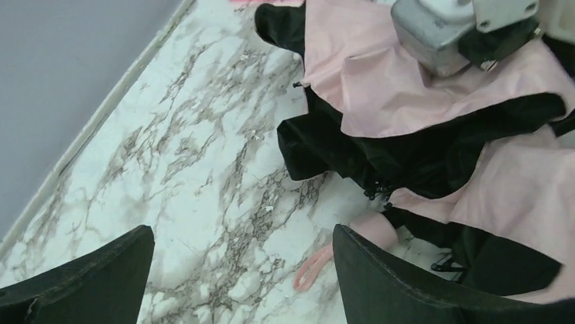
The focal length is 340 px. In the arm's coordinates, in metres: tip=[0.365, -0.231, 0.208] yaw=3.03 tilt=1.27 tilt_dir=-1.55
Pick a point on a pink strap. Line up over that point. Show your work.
Pink strap: at (316, 263)
Where the gripper would land: (328, 276)
Error right in the picture ≈ -0.011 m
Error up in the picture ≈ 0.014 m
Picture right, in the arm's axes = (cos(yaw), sin(yaw)) = (cos(3.03), sin(3.03)) = (-0.994, 0.111)
Picture up, in the arm's axes = (-sin(yaw), cos(yaw)) = (-0.111, -0.994)
Move = error right * picture right + error up * picture up = -0.011 * (-0.994, 0.111) + 0.014 * (-0.111, -0.994) = (0.009, -0.015) m
New position = tip + move = (0.365, -0.231) + (0.009, -0.015) = (0.374, -0.246) m
Distance to move = sqrt(0.009^2 + (-0.015)^2) = 0.017 m
Already lined up (within 0.02 m)? 0.017 < 0.02, so yes
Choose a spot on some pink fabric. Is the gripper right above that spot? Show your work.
Pink fabric: at (365, 75)
Where the gripper would land: (328, 276)
Error right in the picture ≈ 0.061 m
Error up in the picture ≈ 0.102 m
Picture right, in the arm's axes = (cos(yaw), sin(yaw)) = (cos(3.03), sin(3.03)) = (-0.994, 0.111)
Picture up, in the arm's axes = (-sin(yaw), cos(yaw)) = (-0.111, -0.994)
Move = error right * picture right + error up * picture up = 0.061 * (-0.994, 0.111) + 0.102 * (-0.111, -0.994) = (-0.072, -0.095) m
New position = tip + move = (0.365, -0.231) + (-0.072, -0.095) = (0.293, -0.326) m
Distance to move = sqrt((-0.072)^2 + (-0.095)^2) = 0.119 m
Lined up (within 0.02 m)? 0.119 >= 0.02, so no
